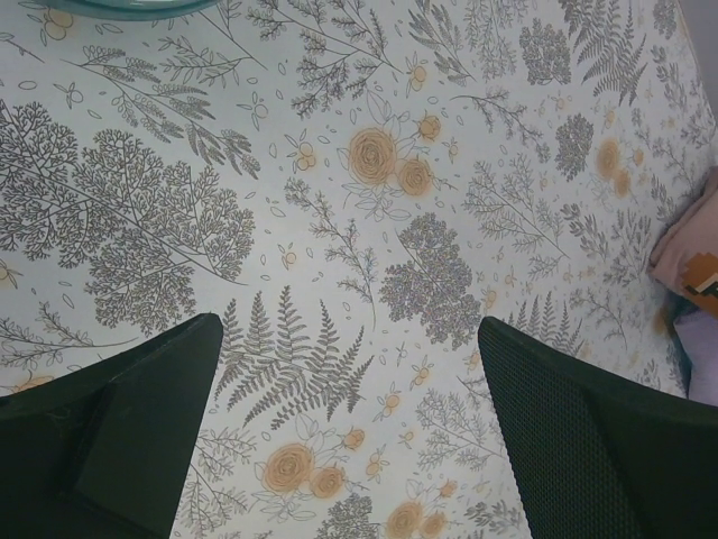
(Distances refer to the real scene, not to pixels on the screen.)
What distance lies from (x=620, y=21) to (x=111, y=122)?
46.2 centimetres

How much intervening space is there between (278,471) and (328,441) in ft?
0.139

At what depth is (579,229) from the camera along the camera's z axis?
44.9 cm

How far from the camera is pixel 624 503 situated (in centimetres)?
7.1

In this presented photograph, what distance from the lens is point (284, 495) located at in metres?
0.331

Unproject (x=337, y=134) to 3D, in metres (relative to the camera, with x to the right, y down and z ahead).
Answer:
(-0.009, -0.094, 0.296)

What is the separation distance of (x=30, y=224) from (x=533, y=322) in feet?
1.369

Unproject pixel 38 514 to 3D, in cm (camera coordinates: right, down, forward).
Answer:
(-4.9, 3.8, 6.8)

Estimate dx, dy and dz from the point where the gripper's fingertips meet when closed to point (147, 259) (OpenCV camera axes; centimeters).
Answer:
(-11.5, -2.6, 10.2)

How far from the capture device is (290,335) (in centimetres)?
30.7

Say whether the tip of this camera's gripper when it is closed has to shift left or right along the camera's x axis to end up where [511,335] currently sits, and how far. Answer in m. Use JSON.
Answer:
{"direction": "right", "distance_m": 0.046}

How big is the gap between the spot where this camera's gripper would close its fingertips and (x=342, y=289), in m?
0.172

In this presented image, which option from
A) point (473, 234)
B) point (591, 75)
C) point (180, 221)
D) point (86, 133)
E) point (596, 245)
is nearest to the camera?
point (86, 133)

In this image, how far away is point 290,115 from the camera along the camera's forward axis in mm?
277

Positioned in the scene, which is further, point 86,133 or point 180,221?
point 180,221

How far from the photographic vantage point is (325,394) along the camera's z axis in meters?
0.331

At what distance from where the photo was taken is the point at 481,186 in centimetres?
37.0

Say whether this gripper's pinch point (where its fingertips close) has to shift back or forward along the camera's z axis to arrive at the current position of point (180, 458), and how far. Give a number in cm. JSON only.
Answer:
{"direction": "back", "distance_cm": 3.2}

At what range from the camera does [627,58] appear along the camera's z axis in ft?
1.429

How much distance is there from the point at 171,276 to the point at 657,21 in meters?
0.533

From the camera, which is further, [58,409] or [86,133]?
[86,133]

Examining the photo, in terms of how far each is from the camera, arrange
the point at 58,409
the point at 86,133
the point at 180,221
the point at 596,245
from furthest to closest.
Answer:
the point at 596,245
the point at 180,221
the point at 86,133
the point at 58,409

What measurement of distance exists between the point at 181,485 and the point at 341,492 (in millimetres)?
270

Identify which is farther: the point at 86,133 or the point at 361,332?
the point at 361,332

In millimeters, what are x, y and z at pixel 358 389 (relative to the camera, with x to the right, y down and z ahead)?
(7, 91, 346)

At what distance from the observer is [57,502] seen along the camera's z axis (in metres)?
0.070

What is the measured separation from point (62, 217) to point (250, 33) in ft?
0.484
